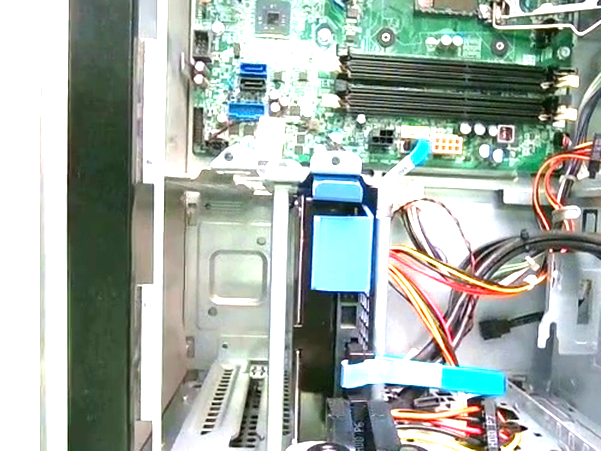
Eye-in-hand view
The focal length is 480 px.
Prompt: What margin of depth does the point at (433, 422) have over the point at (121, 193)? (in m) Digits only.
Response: 0.090

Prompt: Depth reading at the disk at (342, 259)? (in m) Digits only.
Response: 0.164

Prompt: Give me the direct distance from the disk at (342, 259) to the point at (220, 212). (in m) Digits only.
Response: 0.168

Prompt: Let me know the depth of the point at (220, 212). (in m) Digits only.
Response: 0.317

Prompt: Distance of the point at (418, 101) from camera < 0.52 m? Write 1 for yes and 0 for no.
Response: 1

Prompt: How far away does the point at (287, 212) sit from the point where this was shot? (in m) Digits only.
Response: 0.166

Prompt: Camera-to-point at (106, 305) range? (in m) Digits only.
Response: 0.147

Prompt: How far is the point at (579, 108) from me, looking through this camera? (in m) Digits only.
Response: 0.310

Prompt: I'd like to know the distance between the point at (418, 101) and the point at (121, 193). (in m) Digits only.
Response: 0.211

